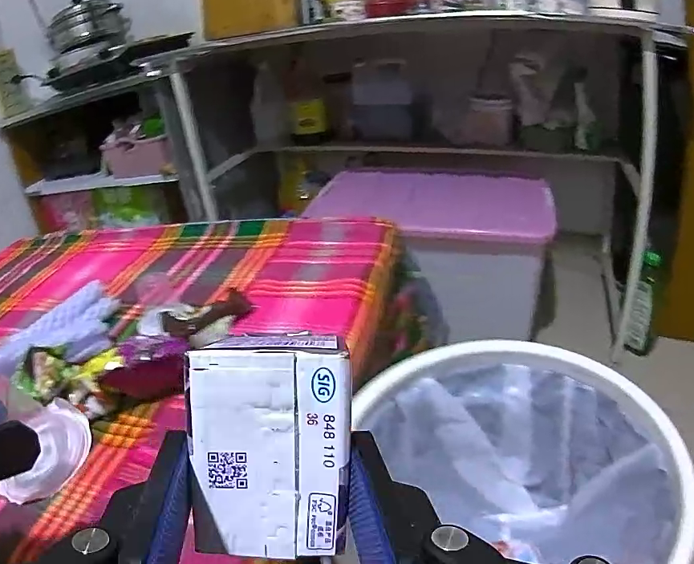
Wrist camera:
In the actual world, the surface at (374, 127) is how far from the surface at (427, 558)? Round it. 1.3 meters
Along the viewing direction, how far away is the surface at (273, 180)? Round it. 1.5 meters
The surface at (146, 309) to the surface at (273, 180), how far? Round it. 1.2 meters
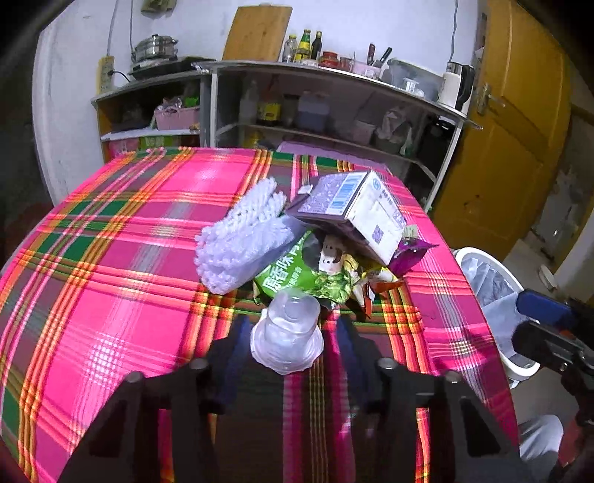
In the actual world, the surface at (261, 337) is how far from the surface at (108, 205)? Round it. 0.3 meters
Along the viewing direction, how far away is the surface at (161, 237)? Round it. 0.2 meters
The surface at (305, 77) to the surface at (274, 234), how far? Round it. 1.2 meters
